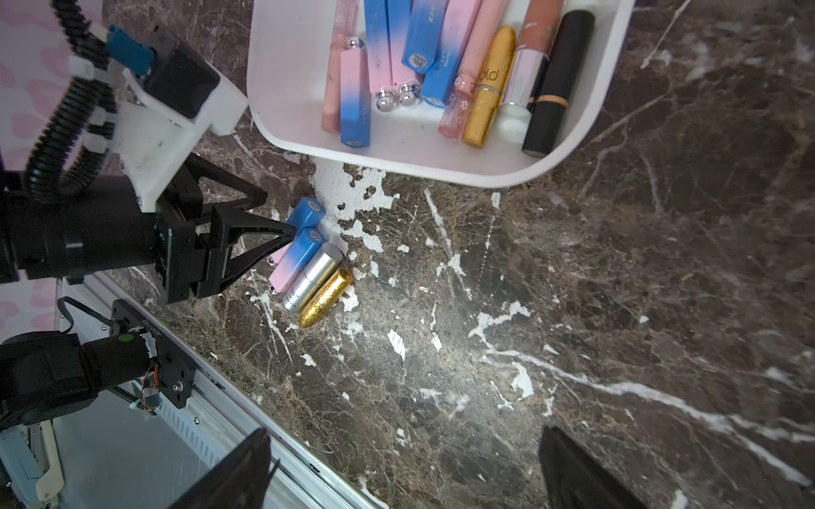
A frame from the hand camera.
Input: If the arm jogs its gripper a bit to the left in the camera image, does that move it away from or toward the gold glitter tube near (x=341, y=280)?
Options: away from | toward
Output: toward
Input: Rejecting the object shown higher in the frame, which of the pink gloss tube near (x=341, y=23) or the gold glitter tube near (x=341, y=280) would be chosen?
Options: the pink gloss tube | the gold glitter tube
Output: the gold glitter tube
Input: If you slide a sheet of paper down over the printed photo from its top edge, which of the pink gloss tube near (x=341, y=23) or the gold glitter tube near (x=341, y=280) gets hidden first?
Options: the pink gloss tube | the gold glitter tube
Output: the pink gloss tube
